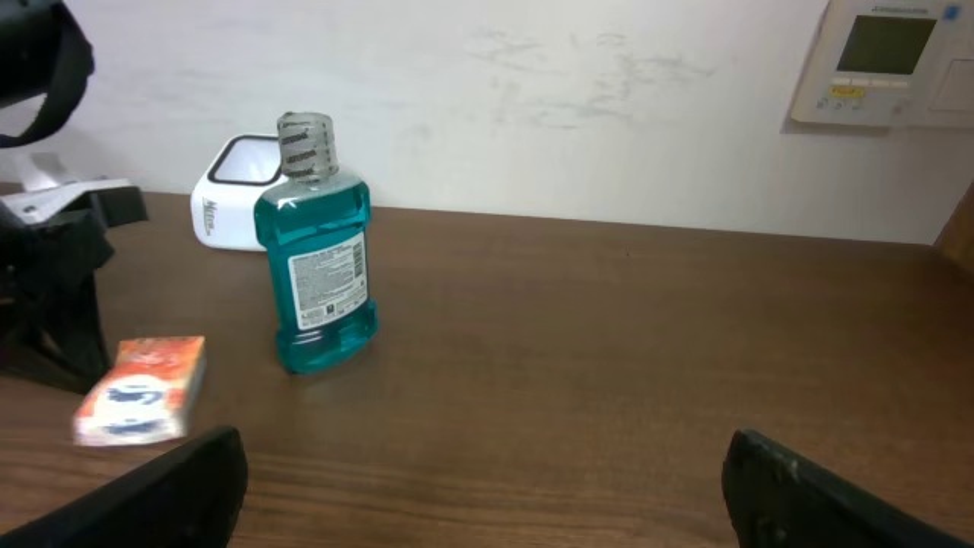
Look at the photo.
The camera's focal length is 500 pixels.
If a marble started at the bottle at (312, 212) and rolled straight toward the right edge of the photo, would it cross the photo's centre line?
yes
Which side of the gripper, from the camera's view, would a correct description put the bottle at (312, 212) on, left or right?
left
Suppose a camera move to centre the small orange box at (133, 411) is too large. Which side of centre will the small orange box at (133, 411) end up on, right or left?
right
